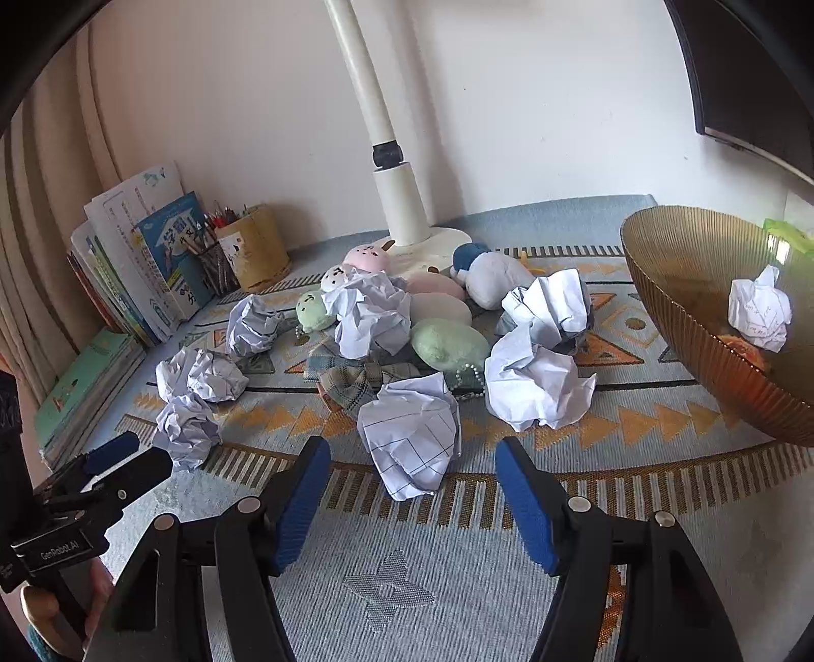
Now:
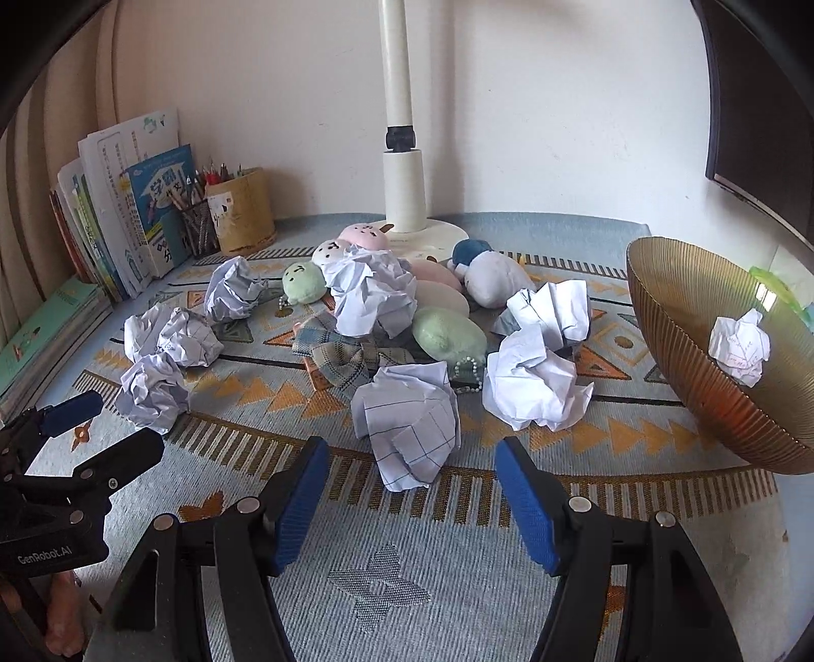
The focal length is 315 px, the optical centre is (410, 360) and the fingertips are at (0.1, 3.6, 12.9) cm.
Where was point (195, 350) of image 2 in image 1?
[221, 387]
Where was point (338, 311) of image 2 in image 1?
[338, 337]
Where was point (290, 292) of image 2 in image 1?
[303, 321]
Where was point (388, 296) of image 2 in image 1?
[378, 317]
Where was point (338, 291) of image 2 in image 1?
[341, 316]
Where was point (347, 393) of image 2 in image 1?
[354, 413]
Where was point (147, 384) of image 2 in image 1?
[178, 422]
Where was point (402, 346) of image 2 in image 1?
[407, 361]
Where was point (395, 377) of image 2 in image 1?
[394, 393]
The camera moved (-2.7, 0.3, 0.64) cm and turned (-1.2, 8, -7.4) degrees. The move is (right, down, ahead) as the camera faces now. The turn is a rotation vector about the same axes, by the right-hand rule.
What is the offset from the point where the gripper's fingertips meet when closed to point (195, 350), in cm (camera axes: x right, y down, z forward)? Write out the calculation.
Same point in image 1: (221, 387)
Lens distortion: too large to triangulate
Depth by eye ~ 20.2 cm
Right of the camera ~ -16.7 cm
Down from the camera ~ -0.7 cm
Offset = (right, down, depth) - fingertips = (-16.7, -0.7, 20.2) - (0.1, 3.6, 12.9) = (-16.8, -4.3, 7.3) cm
Between the fingers? no
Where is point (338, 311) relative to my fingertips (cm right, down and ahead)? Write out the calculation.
Same point in image 1: (338, 337)
Lens distortion: small
Without the rotation = (338, 337) rotated by (1.2, -8, 7.4) degrees = (294, 317)
Disparity in x = 294 - 338 = -44 px
Pixels from centre = 294 - 410 = -116 px
Depth = (focal length * move right - pixels from centre * move ahead) / disparity = (315 * (-2.7) - (-116) * 0.64) / (-44) = (-850.5 - (-74.24)) / (-44) = -776.26 / (-44) = 17.6 cm
Right of the camera ~ -4.2 cm
Down from the camera ~ -2.8 cm
Offset = (right, down, depth) - fingertips = (-4.2, -2.8, 17.6) - (0.1, 3.6, 12.9) = (-4.3, -6.4, 4.7) cm
Between the fingers? no
